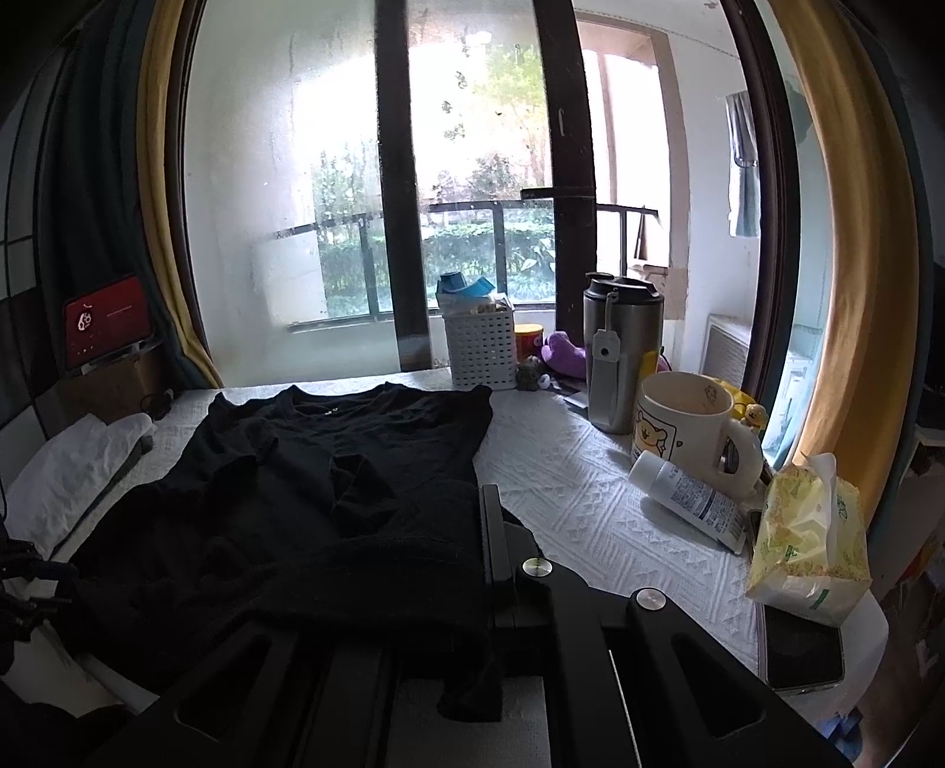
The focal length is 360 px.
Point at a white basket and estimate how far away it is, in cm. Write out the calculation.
Position in the image: (480, 342)
Endpoints: (449, 353), (514, 349)
Apparent size = √((514 − 449)² + (353 − 349)²) = 65 px
Real size ≈ 9.2 cm
Distance from the camera = focal length × real size ÷ apparent size = 360 × 9.2 ÷ 65 = 51.0 cm
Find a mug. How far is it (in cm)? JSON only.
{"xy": [684, 419], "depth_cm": 26.7}
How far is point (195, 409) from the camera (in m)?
0.551
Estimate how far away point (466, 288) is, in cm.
45.9
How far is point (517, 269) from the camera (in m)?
0.637
